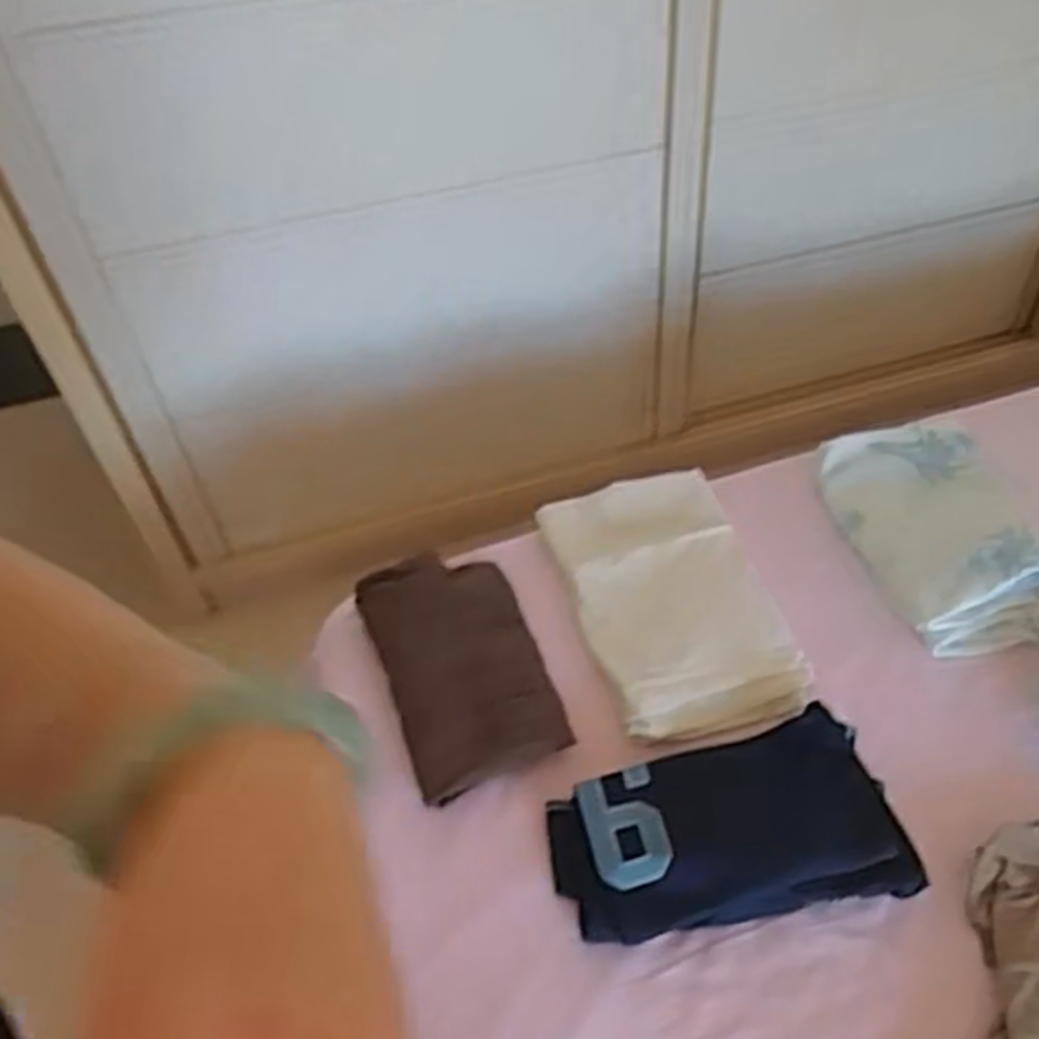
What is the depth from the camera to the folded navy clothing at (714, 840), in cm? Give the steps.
Opposite edges: (558, 895), (880, 787)
Real size across the line of sight ≈ 29.0 cm
Apparent size = sqrt((880 - 558)^2 + (895 - 787)^2) = 340 px
Focal length ≈ 1060 px
Depth = focal length * real size / apparent size = 1060 * 29.0 / 340 = 90.4 cm
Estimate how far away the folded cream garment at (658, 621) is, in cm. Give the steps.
Opposite edges: (614, 482), (734, 730)
Real size across the line of sight ≈ 27.7 cm
Apparent size = sqrt((734 - 614)^2 + (730 - 482)^2) = 276 px
Depth = focal length * real size / apparent size = 1060 * 27.7 / 276 = 106.4 cm
